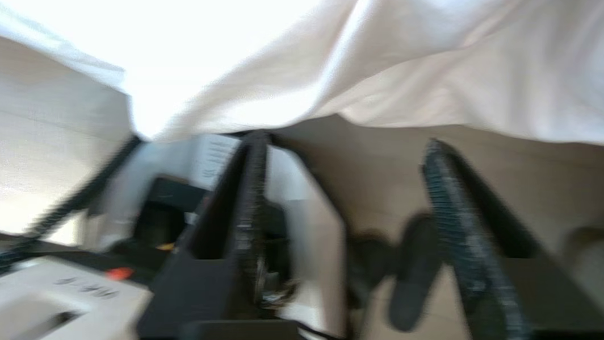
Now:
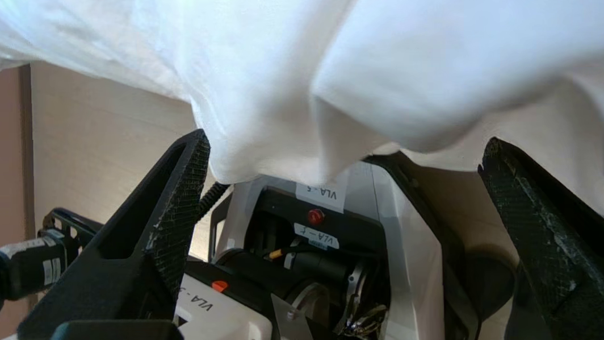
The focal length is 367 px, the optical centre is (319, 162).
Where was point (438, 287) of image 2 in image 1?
[336, 265]
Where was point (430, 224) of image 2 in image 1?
[329, 206]
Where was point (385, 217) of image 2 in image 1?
[286, 200]
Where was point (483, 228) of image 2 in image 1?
[369, 214]
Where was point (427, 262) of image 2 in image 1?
[327, 242]
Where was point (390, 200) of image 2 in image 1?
[291, 184]
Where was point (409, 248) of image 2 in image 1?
[310, 229]
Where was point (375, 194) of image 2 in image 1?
[276, 178]
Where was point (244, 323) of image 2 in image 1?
hidden
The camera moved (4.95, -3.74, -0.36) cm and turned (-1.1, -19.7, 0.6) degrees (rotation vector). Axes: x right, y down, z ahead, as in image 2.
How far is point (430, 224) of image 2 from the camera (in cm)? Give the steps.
Same point in image 1: (329, 206)
Lens distortion: small
Corrected for the turn = (329, 206) rotated by (1.1, 19.7, -0.6) degrees = (462, 201)
Parallax in x = 462 - 430 = 32 px
Pixels from centre = 462 - 319 = 143 px
Depth = (focal length * move right - pixels from centre * move ahead) / parallax = (367 * 4.95 - 143 * (-0.36)) / 32 = (1816.65 - (-51.48)) / 32 = 1868.13 / 32 = 58.4 cm
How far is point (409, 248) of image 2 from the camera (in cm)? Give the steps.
Same point in image 1: (310, 229)
Lens distortion: small
Corrected for the turn = (310, 229) rotated by (1.1, 19.7, -0.6) degrees = (441, 224)
Parallax in x = 441 - 409 = 32 px
Pixels from centre = 441 - 319 = 122 px
Depth = (focal length * move right - pixels from centre * move ahead) / parallax = (367 * 4.95 - 122 * (-0.36)) / 32 = (1816.65 - (-43.92)) / 32 = 1860.57 / 32 = 58.1 cm
